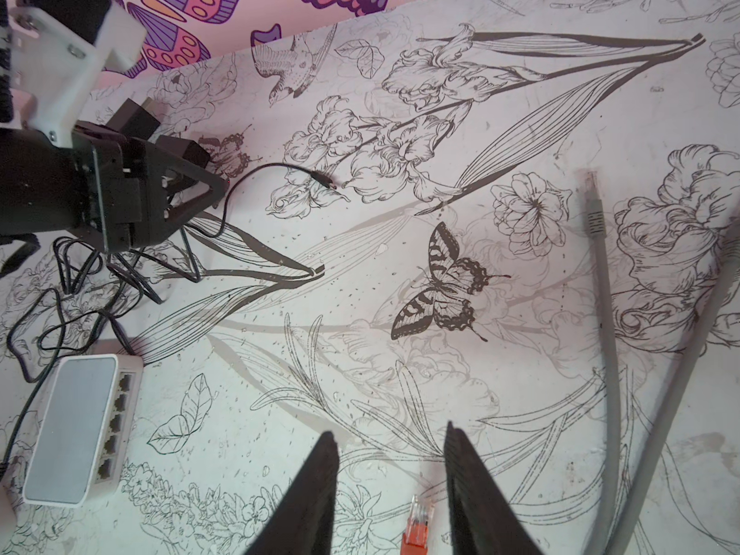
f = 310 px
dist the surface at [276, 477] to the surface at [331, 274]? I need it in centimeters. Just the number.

14.1

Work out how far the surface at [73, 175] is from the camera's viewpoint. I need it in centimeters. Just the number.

19.9

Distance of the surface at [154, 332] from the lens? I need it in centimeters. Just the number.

30.0

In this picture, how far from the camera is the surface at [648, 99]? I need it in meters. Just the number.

0.217

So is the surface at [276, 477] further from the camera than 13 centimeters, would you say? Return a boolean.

true

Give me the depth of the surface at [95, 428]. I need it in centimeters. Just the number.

26.1

